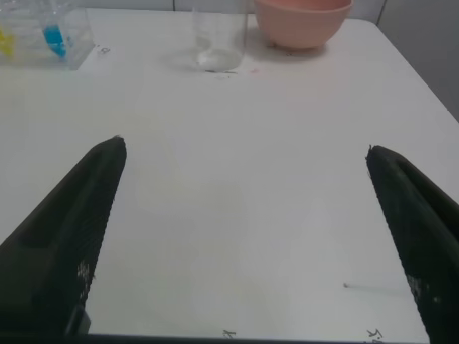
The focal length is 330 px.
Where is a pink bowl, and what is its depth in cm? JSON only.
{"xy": [300, 0], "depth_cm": 54.8}
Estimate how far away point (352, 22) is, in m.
0.624
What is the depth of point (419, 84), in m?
0.447
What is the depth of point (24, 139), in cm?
33.8
